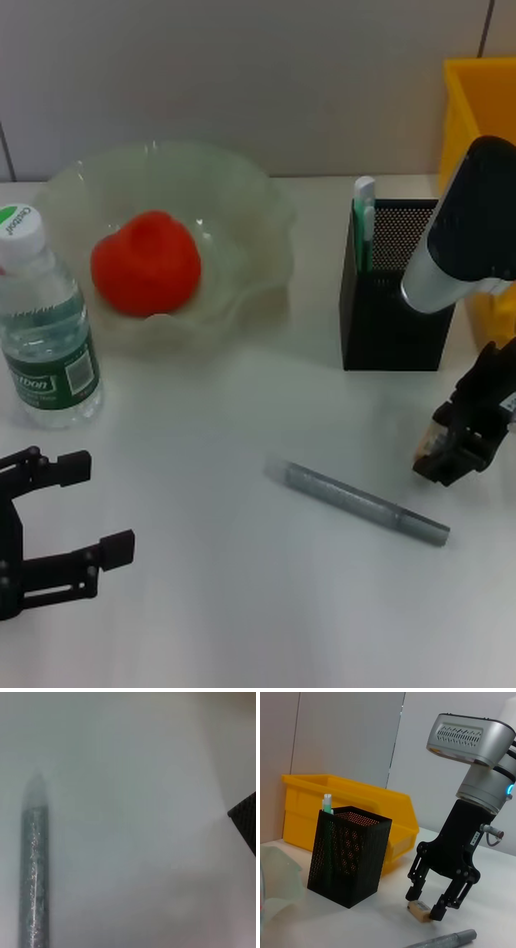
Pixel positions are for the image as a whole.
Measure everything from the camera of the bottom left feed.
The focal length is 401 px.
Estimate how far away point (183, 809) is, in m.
0.22
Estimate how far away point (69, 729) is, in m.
0.23
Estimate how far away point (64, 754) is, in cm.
22.7
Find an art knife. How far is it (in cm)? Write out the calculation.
Location: (34, 869)
Edge pixels: (20, 860), (48, 860)
Apparent span = 48 − 20 = 28 px
Actual span ≈ 1.5 cm
Distance = focal length × actual span / apparent span = 401 × 1.5 / 28 = 21.5 cm
